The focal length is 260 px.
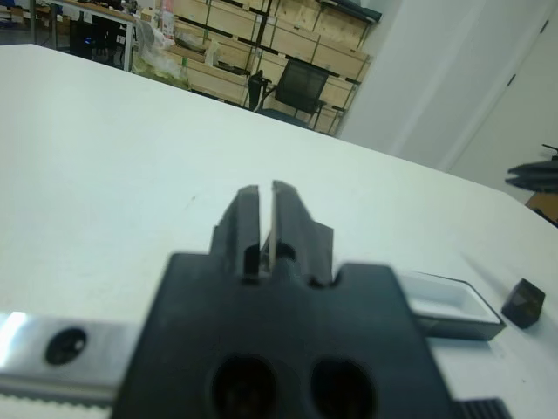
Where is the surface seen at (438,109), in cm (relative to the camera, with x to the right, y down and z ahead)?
(203.6, -119.9, 301.2)

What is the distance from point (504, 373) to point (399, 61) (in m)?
3.468

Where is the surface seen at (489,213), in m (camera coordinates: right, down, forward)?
(0.502, 0.005, 0.571)

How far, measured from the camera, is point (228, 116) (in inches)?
22.08

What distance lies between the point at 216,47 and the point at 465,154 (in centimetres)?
331.4

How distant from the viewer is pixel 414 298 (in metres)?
0.225

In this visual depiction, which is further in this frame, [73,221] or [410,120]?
[410,120]

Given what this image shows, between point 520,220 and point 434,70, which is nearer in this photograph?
point 520,220

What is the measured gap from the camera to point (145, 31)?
2.518 m

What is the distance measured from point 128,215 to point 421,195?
1.721ft

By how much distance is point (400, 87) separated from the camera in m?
2.969

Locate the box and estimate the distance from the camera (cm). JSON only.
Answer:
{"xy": [444, 301], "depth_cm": 23.2}

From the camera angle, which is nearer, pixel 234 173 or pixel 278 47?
pixel 234 173

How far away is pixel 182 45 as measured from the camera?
9.962ft

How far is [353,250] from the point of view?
0.886 ft

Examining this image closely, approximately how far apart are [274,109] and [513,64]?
8.767ft

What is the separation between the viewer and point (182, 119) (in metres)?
0.455

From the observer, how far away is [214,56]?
3.086 metres
